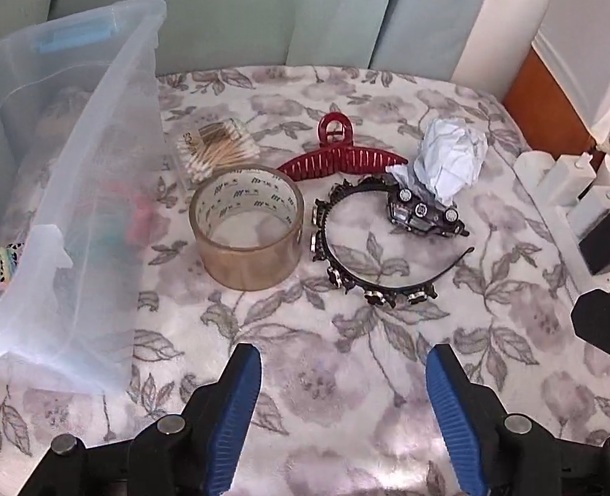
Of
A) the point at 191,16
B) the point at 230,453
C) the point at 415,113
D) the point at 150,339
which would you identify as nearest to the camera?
the point at 230,453

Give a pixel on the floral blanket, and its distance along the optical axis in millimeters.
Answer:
(343, 387), 251 millimeters

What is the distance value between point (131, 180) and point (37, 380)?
0.16 meters

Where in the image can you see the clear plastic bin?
[5, 177]

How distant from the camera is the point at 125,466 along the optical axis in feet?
0.22

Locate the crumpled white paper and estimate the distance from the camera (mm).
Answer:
(450, 159), 278 mm

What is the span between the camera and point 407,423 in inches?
9.32

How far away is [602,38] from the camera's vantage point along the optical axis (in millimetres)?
261

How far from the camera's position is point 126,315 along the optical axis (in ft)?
0.82

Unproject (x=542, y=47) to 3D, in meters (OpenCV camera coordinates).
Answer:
(0.302, -0.266, 0.364)

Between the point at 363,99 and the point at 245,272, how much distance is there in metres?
0.29

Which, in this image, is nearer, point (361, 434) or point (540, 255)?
point (361, 434)

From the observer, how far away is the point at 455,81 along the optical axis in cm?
49.9

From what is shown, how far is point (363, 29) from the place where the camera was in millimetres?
398

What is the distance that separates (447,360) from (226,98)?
1.364 feet

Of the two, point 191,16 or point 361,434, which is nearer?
point 361,434

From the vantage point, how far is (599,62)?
0.28 meters

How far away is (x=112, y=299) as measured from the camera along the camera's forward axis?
0.741ft

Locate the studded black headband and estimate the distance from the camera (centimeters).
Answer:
(374,238), 32.4 centimeters

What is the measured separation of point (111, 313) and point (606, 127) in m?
0.50

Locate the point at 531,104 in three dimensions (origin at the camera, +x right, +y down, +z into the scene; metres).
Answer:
(0.302, -0.199, 0.414)
